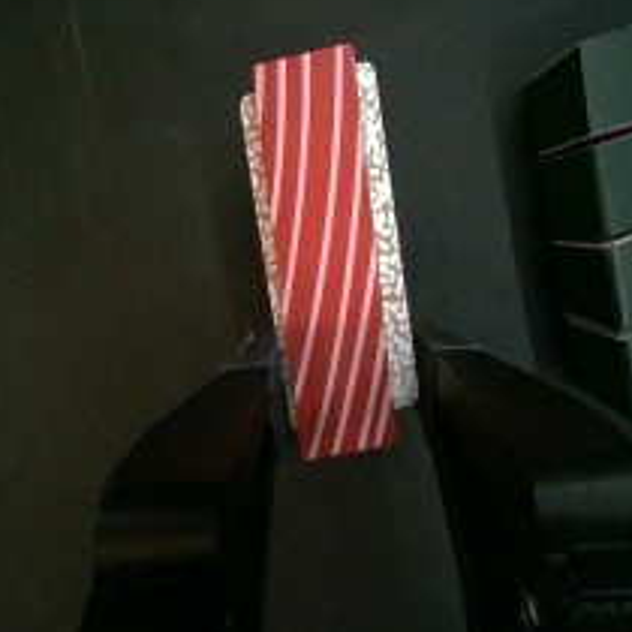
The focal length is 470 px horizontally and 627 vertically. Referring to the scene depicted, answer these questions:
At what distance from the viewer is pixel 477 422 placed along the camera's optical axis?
9.3cm

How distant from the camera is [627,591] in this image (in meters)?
0.070

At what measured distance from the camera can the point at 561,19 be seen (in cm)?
17.0

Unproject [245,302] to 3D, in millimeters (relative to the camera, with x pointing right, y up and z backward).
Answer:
(-27, 4, -179)

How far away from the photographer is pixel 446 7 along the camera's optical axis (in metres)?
0.170

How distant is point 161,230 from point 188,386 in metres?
0.046

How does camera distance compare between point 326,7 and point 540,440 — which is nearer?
point 540,440

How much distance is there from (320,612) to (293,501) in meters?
0.036

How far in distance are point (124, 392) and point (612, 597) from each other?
0.162 m

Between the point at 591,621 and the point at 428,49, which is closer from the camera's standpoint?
the point at 591,621

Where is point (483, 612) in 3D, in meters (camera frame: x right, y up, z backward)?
(0.036, -0.048, -0.103)

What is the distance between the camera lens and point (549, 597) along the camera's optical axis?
0.234 feet

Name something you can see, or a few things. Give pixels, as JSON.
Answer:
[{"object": "red-striped sushi", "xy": [323, 251]}]

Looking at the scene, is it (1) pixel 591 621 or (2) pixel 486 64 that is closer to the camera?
(1) pixel 591 621

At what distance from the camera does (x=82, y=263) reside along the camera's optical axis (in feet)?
0.587

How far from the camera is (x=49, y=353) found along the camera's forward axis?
181mm

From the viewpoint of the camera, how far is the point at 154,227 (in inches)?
6.99

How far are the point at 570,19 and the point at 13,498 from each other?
25.2 centimetres
